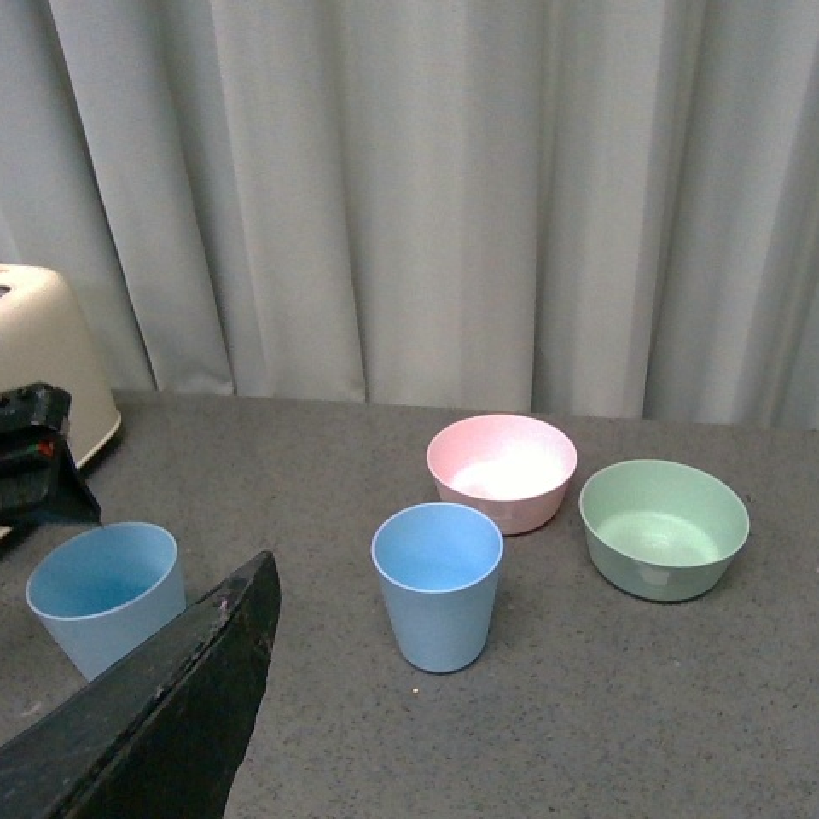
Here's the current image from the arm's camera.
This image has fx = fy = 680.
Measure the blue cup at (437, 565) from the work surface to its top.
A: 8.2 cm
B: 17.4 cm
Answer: A
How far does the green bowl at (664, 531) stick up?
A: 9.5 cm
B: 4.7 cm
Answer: B
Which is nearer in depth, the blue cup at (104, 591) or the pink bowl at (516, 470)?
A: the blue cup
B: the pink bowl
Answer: A
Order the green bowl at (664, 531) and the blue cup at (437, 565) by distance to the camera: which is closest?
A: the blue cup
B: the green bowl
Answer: A
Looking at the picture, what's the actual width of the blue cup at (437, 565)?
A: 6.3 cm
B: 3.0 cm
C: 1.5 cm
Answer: A
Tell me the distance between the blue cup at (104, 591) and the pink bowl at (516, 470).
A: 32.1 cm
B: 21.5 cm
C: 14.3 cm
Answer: A
